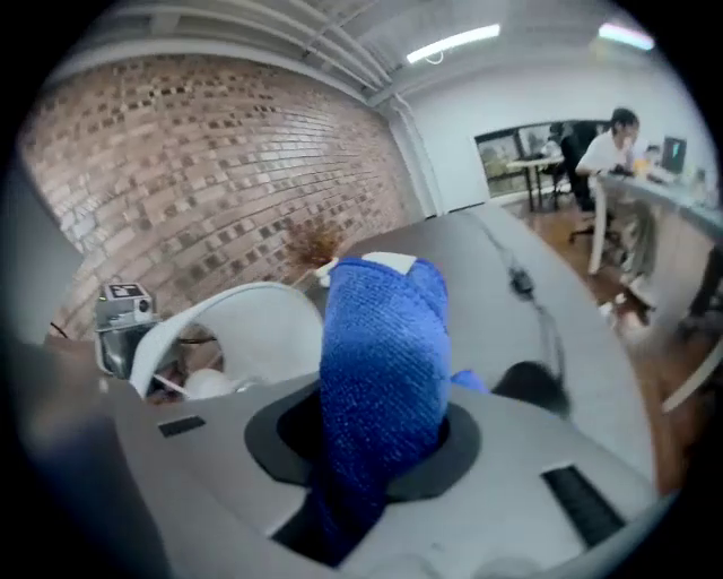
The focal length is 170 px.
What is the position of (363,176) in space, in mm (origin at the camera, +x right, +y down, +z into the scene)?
(11, -1057, 1462)

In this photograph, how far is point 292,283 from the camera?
2.578ft

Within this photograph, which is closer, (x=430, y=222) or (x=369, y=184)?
(x=430, y=222)

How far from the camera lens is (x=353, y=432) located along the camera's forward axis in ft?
0.182

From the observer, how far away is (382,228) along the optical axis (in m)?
1.639

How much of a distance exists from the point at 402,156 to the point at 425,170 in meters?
0.554

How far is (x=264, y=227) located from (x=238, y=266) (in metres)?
0.216

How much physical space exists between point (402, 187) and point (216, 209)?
266.4 cm

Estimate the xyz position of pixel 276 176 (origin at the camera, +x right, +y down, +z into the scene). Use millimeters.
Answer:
(-444, -573, 737)

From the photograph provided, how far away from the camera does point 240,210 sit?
0.592m

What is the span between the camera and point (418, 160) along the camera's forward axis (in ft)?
8.836

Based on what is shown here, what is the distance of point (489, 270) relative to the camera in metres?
0.314

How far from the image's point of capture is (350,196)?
1262mm

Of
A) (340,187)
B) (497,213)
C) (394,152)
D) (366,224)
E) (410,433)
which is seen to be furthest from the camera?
(394,152)

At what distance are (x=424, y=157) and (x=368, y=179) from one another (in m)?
2.029

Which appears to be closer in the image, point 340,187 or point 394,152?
point 340,187

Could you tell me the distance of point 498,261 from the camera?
322 millimetres

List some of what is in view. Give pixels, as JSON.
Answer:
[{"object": "pale rounded bulb", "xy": [209, 385]}]
